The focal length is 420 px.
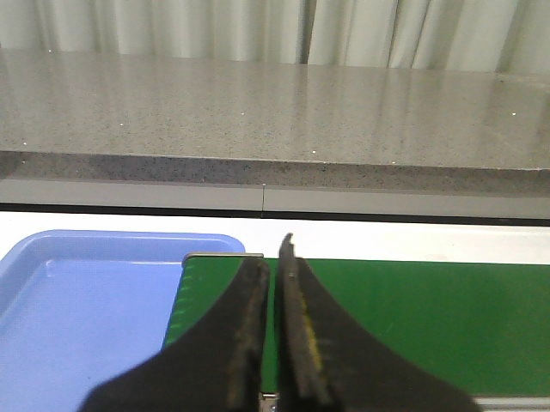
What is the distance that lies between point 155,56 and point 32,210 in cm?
64.4

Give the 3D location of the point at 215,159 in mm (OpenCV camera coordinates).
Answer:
(-82, -38, 571)

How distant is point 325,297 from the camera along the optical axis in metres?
0.09

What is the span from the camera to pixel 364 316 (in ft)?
1.19

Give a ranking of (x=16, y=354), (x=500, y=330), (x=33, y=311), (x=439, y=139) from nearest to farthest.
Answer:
(x=500, y=330)
(x=16, y=354)
(x=33, y=311)
(x=439, y=139)

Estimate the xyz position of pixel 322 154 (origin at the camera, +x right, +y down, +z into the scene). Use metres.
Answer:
(0.067, -0.047, 0.596)

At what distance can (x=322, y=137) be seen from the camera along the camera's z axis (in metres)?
0.66

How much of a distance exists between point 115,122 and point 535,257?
641 mm

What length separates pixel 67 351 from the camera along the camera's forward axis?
397 mm

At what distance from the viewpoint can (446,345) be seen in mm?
337

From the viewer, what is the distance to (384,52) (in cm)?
106.3

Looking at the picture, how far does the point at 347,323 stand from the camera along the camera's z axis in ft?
0.26

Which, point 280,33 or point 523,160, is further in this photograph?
point 280,33

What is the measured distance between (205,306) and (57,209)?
1.206ft

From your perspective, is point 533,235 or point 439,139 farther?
point 439,139

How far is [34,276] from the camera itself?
1.592ft

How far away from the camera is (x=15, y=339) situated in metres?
0.41

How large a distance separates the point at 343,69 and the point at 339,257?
68.8 cm

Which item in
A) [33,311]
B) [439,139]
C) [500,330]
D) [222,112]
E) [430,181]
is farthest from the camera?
[222,112]

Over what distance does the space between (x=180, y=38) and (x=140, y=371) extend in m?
1.13

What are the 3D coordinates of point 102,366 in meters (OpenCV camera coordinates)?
(-0.156, 0.163, 0.384)

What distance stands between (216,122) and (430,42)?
2.164ft

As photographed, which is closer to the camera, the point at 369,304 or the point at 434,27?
the point at 369,304
